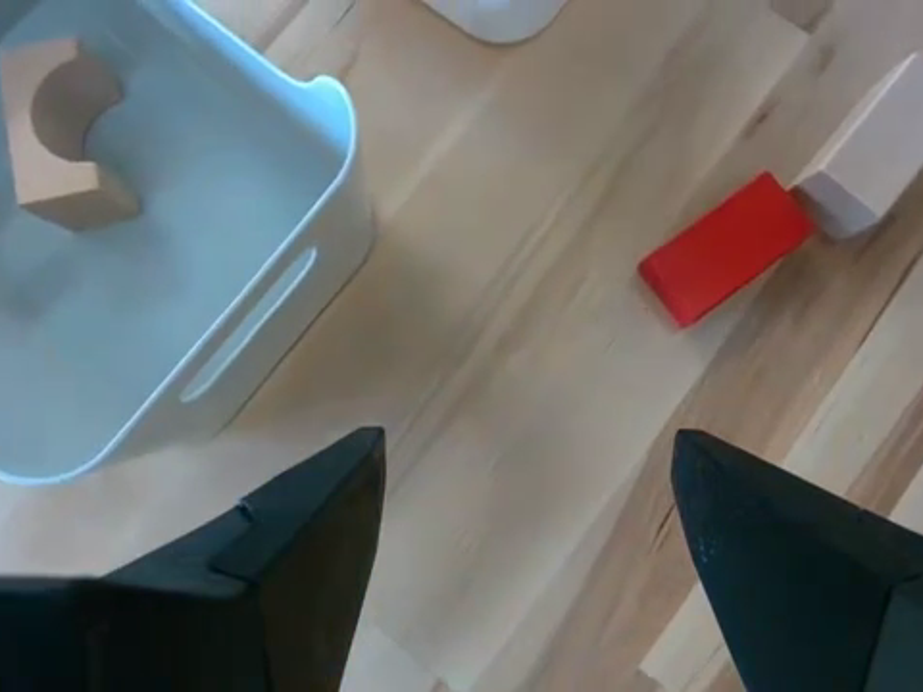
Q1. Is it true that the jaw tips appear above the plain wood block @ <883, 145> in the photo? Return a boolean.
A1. False

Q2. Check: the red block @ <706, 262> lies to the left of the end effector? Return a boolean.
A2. False

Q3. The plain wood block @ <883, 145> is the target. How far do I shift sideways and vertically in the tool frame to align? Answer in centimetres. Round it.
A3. Right by 13 centimetres, up by 5 centimetres

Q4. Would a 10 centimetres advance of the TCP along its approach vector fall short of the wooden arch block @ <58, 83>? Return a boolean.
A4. True

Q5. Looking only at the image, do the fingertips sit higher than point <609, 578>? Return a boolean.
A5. True

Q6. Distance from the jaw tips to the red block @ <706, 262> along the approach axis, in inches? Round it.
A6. 5 inches

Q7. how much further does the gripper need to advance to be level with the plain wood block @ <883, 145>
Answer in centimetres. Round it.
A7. 14 centimetres

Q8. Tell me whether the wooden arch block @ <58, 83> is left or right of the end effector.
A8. Left

